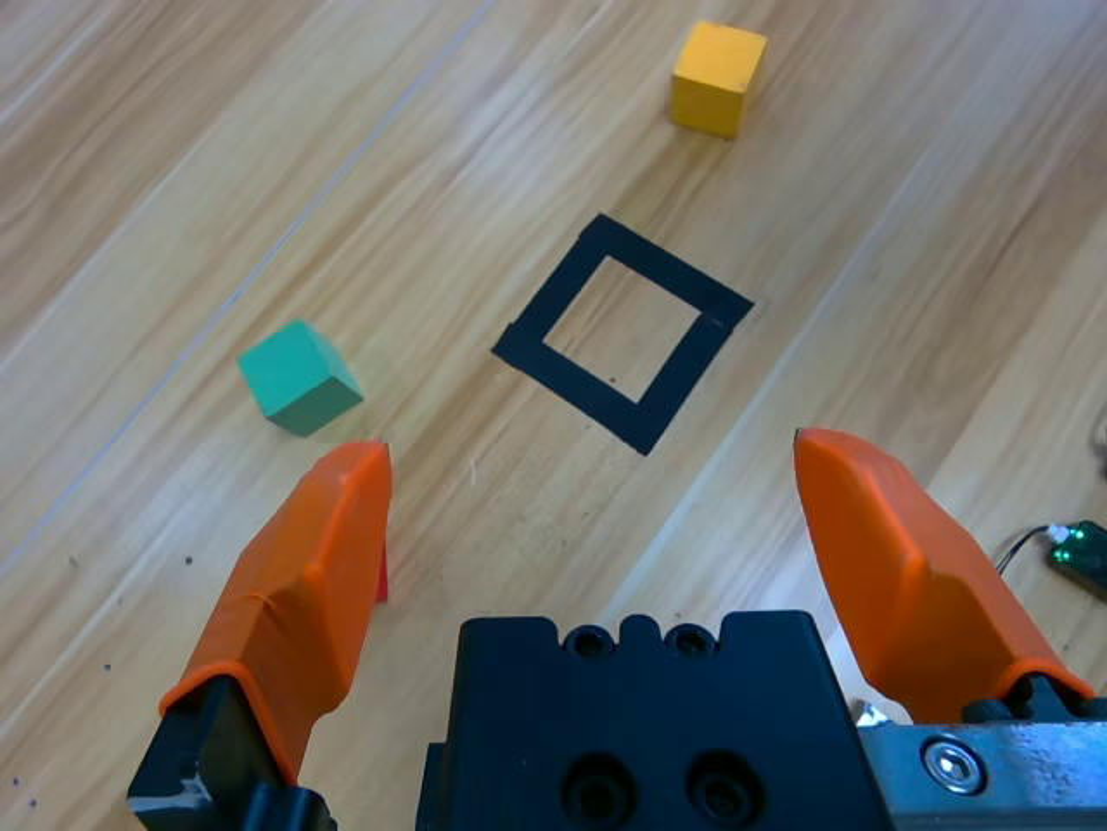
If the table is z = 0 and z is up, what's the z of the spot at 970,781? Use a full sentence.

The spot at 970,781 is 266 mm above the table.

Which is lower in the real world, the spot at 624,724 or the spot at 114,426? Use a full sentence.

Of the spot at 624,724 and the spot at 114,426, the spot at 114,426 is lower.

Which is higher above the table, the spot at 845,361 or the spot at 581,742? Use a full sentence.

Of the spot at 845,361 and the spot at 581,742, the spot at 581,742 is higher.

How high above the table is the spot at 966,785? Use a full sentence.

Relative to the table, the height of the spot at 966,785 is 267 mm.

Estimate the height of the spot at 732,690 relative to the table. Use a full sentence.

Relative to the table, the height of the spot at 732,690 is 265 mm.

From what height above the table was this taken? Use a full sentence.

The lens's height over the table is 343 mm.

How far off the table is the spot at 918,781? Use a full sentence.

The spot at 918,781 is 267 mm above the table.

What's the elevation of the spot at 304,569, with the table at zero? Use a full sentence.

Relative to the table, the height of the spot at 304,569 is 251 mm.

